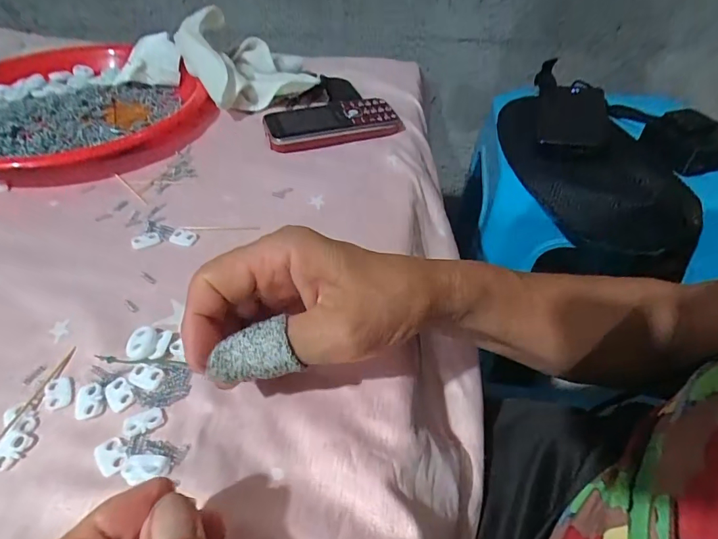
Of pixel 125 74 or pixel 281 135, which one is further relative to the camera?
pixel 125 74

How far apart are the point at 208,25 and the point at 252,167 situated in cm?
17.0

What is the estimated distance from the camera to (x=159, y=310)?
27.6cm

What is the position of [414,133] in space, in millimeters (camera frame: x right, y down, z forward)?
(53, -130, 427)

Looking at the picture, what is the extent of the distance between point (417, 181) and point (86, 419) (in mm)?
283

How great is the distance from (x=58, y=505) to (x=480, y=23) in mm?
787

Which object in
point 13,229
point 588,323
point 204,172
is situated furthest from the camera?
point 204,172

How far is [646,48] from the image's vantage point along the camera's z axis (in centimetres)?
71.0

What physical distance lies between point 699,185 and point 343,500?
1.704ft

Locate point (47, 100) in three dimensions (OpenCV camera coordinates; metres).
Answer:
(-0.304, -0.165, 0.436)

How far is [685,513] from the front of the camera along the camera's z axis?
0.532ft

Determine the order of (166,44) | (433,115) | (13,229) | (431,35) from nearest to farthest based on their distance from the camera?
(13,229) < (166,44) < (431,35) < (433,115)

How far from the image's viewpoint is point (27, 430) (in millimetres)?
222

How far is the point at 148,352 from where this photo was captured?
0.819 ft

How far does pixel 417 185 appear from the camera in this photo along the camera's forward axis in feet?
1.216

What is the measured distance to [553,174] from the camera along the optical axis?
1.606 feet

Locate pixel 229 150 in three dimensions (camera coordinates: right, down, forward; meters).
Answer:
(-0.116, -0.106, 0.398)

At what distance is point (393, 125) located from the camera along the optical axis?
1.372ft

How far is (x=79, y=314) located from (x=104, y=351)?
3.7 cm

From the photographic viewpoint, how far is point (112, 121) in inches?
16.73

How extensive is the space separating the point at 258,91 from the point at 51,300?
27.6 centimetres

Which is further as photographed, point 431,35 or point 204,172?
point 431,35

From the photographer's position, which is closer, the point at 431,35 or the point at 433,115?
the point at 431,35
